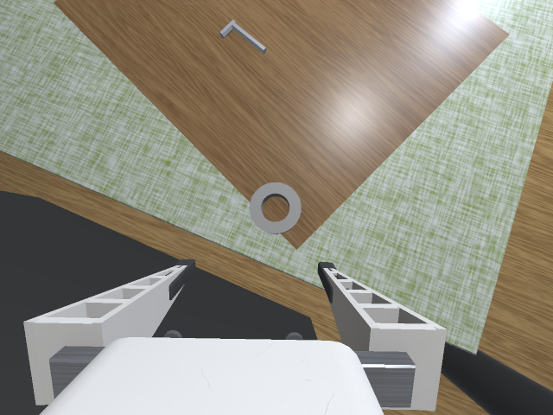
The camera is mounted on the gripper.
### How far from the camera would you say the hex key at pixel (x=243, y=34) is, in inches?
12.0

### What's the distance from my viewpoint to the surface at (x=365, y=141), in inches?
11.2

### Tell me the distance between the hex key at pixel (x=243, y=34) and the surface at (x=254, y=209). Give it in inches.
9.3

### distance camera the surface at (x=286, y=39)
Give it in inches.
12.2

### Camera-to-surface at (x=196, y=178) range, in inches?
11.4

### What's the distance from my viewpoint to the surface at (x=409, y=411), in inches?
41.2

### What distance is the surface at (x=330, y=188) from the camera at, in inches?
11.0

